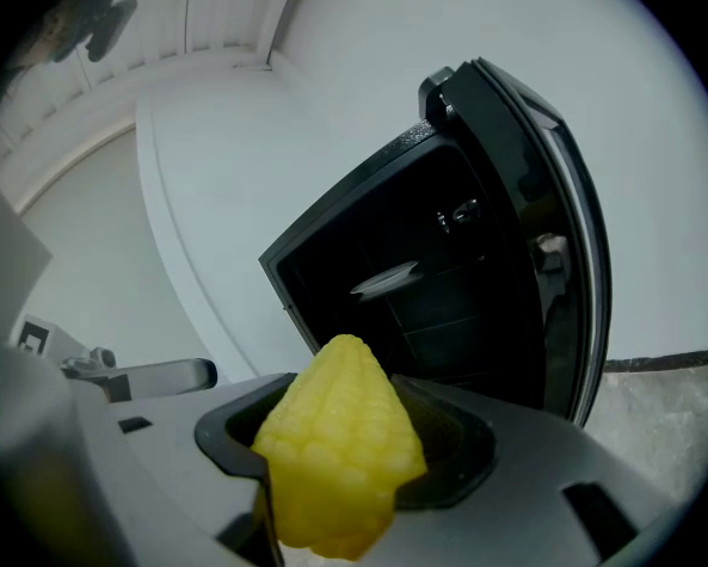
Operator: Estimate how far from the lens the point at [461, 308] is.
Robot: 47cm
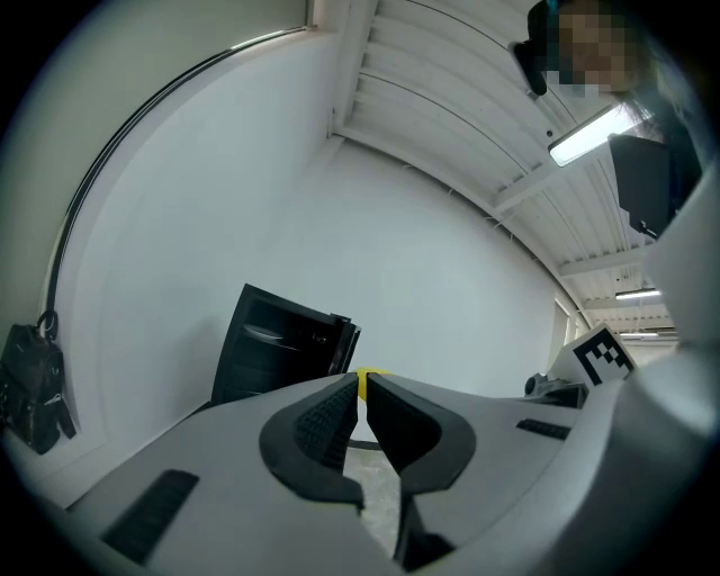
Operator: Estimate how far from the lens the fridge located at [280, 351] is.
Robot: 78cm
